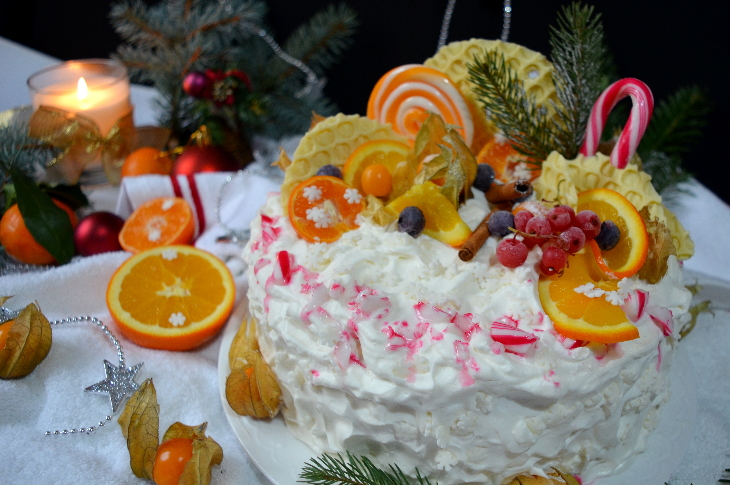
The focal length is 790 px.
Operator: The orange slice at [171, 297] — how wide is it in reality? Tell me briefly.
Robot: I'd estimate 7.9 cm.
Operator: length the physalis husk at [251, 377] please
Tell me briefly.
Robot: I make the physalis husk at [251, 377] about 5.1 cm.
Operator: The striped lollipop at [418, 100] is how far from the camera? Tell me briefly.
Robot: Maybe 48.6 cm.
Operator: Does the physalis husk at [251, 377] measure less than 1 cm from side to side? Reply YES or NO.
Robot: NO.
